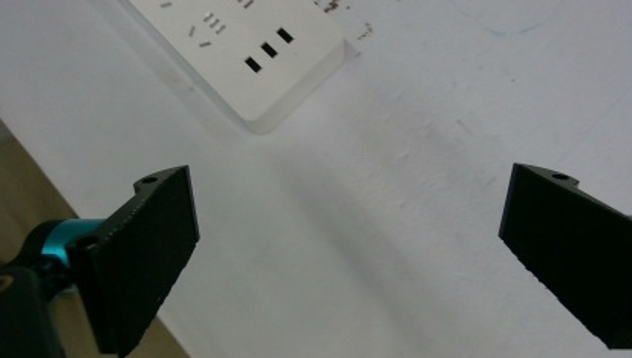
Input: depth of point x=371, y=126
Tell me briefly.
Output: Around 22.8 centimetres.
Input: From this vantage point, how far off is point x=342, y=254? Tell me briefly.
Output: Depth: 21.5 centimetres.
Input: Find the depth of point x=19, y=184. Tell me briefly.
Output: Point x=19, y=184 sits about 24.6 centimetres away.
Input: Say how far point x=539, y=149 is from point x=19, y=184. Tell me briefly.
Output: Somewhere around 37.1 centimetres.
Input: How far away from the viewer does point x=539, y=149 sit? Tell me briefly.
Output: Approximately 21.8 centimetres.
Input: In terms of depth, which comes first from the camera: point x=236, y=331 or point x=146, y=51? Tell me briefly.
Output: point x=236, y=331
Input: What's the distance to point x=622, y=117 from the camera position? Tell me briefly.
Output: Around 21.7 centimetres.
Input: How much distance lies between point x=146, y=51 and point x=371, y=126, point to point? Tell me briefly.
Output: Around 17.8 centimetres, point to point.
